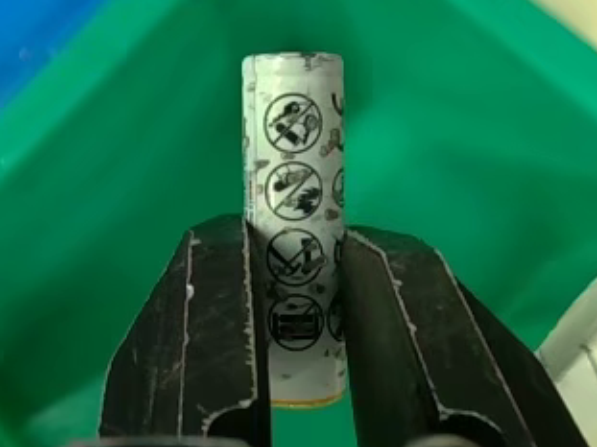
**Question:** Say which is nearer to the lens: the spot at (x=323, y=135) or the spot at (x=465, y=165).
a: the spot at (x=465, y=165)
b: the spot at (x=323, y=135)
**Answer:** b

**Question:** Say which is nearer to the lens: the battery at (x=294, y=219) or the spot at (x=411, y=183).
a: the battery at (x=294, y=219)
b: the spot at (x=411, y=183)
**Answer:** a

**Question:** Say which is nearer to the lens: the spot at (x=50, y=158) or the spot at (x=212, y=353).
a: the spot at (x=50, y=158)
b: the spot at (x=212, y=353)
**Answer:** b

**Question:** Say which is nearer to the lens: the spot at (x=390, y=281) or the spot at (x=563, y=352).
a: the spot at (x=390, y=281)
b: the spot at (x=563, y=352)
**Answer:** a

